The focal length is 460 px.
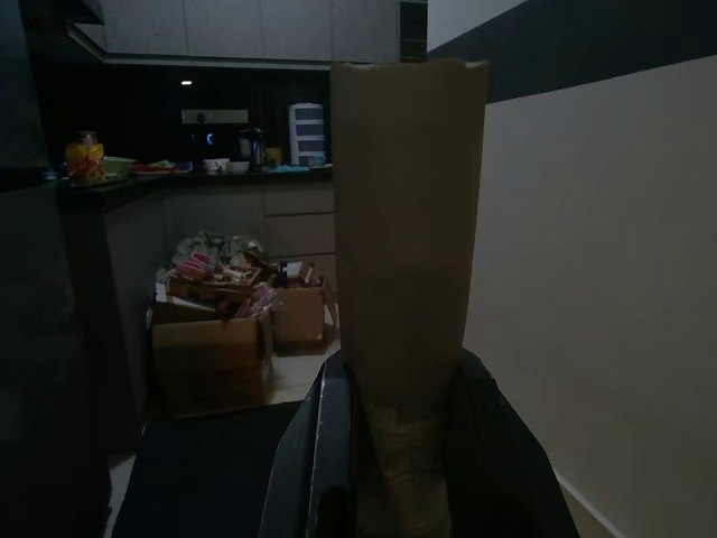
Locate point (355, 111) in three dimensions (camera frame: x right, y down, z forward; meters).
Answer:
(0.000, -0.024, 0.069)

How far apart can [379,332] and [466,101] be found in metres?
0.04

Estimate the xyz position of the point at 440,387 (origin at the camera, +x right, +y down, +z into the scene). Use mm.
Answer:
(15, 23, 84)

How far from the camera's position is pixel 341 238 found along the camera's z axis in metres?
0.08

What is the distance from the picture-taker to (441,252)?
0.07 metres

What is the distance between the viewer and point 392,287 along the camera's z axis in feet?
0.24

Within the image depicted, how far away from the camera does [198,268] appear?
1459 millimetres

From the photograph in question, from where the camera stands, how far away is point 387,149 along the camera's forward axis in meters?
0.07

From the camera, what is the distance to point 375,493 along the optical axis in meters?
0.09

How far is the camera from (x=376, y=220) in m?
0.07

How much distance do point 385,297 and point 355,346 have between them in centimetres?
1.3

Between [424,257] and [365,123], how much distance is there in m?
0.02

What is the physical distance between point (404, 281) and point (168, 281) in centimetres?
149.4

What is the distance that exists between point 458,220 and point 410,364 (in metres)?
0.03

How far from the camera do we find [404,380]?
8.1 cm

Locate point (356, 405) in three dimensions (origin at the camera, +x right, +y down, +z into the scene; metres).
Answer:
(0.000, 0.025, 0.082)

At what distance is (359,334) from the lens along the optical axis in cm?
8.1

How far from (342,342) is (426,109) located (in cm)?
4.4
